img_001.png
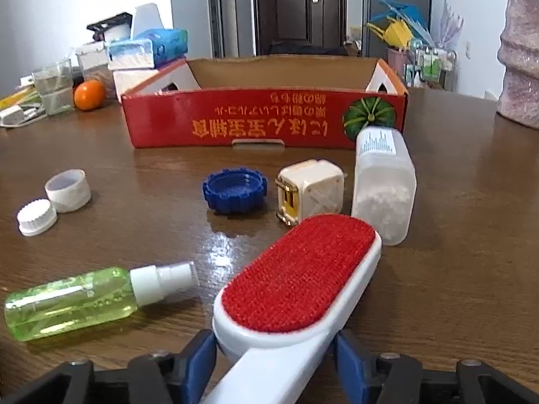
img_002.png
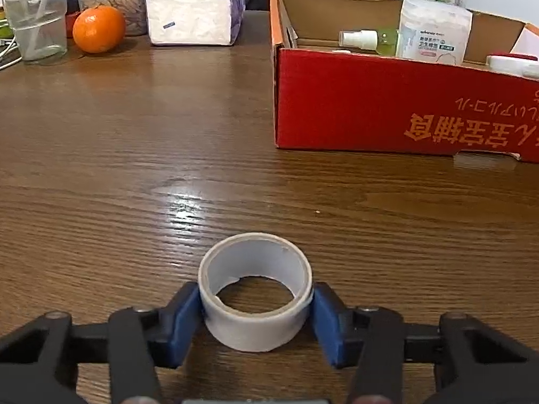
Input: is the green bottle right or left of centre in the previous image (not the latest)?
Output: left
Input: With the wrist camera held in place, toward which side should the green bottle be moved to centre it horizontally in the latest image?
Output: left
